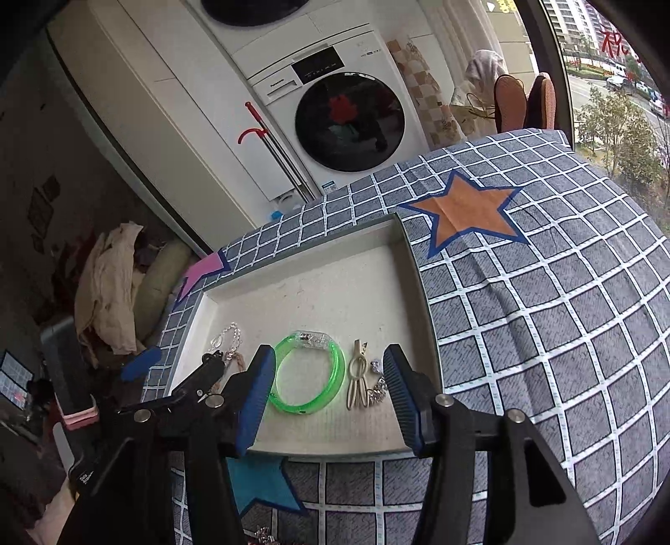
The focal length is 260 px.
Question: Please tell me the depth of the shallow white-lined tray at pixel column 335, row 285 as seen from the camera. Use meters.
Answer: 0.271 m

Question: Calculate the distance from the blue star at pixel column 260, row 478 to the shallow white-lined tray at pixel column 335, row 285. Use meters.
Answer: 0.204 m

Question: Tell me: the spot at column 454, row 310 or the orange star at pixel column 469, row 214, which is nearer the camera?
Answer: the spot at column 454, row 310

Question: Who is nearer to the camera, the blue checked cloth at pixel column 545, row 336 or the blue star at pixel column 260, row 478?
Answer: the blue checked cloth

Question: Tell me how far into the scene the spot at column 261, row 190 sits, measured from the camera. Use meters.
Answer: 1.273 m

Question: which one closer to camera, the spot at column 135, row 330 or the spot at column 221, row 411?
Answer: the spot at column 221, row 411

